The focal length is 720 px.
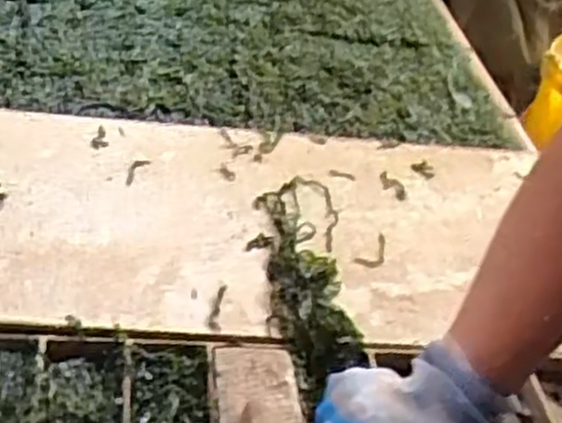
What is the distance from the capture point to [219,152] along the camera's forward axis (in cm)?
68.2

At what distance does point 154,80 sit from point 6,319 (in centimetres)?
33.3

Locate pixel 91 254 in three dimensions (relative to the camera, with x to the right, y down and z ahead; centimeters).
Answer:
(-14.9, 3.4, 56.1)

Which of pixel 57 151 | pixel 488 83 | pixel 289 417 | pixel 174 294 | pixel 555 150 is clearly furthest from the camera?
pixel 488 83

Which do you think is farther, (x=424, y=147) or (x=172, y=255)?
(x=424, y=147)

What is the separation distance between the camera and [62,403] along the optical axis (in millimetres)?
480

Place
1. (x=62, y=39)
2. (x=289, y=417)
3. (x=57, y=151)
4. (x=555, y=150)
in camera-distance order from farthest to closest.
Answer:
(x=62, y=39)
(x=57, y=151)
(x=289, y=417)
(x=555, y=150)

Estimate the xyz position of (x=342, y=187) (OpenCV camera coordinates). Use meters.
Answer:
(0.054, -0.024, 0.687)

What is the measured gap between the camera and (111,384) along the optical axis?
49.9 cm

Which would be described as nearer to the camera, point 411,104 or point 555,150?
point 555,150

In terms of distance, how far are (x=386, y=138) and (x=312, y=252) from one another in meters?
0.203

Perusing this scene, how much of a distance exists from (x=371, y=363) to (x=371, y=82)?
1.238 feet

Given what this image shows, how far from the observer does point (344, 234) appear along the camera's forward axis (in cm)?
64.4

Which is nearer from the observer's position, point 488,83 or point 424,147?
point 424,147

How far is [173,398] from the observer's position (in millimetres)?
507

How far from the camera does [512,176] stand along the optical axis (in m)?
0.752

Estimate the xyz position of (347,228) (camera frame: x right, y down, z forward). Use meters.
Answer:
(0.055, 0.013, 0.651)

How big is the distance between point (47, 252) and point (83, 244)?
0.029 metres

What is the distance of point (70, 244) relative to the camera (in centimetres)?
56.1

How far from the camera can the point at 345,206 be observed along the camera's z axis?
669 millimetres

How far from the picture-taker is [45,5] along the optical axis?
789 mm

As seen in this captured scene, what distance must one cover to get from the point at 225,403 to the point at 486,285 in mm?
184

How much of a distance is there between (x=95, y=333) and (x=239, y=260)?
135mm
